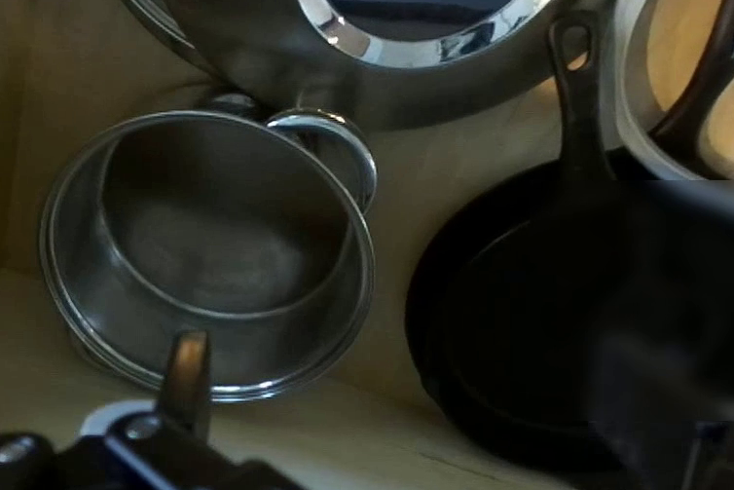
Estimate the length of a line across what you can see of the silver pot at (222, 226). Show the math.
Physical size ≈ 21.9 cm
Edges: (40, 223), (372, 285)
Size in pixels = √((372 - 40)² + (285 - 223)²) = 338 px
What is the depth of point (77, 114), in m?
0.513
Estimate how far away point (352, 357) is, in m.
0.593
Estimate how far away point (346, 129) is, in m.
0.420
